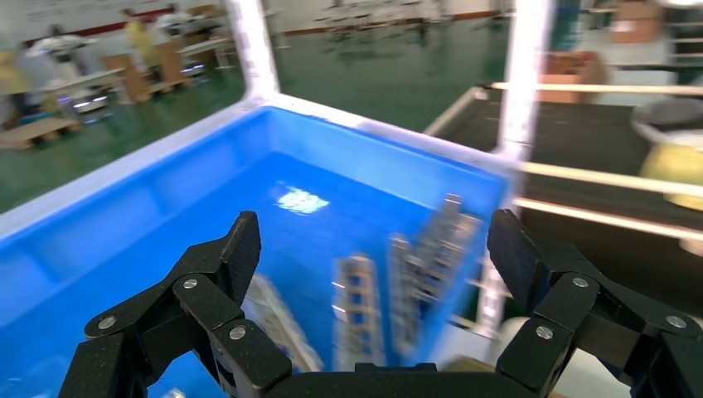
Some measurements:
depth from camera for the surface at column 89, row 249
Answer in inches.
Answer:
roughly 15.2 inches
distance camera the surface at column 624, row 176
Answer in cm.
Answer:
roughly 88.2 centimeters
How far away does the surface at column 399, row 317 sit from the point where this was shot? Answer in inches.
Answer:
roughly 13.4 inches
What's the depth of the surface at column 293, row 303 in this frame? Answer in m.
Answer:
roughly 0.360 meters
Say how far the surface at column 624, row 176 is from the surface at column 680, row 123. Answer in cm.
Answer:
roughly 31.9 centimeters
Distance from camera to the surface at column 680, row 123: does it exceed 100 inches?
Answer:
no
